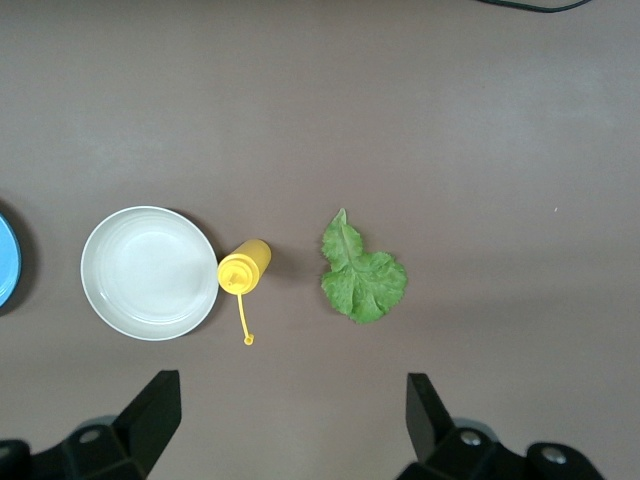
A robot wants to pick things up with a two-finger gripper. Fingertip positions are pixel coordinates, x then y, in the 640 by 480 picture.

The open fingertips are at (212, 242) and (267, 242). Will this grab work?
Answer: No

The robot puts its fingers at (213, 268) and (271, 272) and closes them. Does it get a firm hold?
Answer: Yes

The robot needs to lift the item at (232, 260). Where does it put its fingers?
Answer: [[219, 250], [263, 288]]

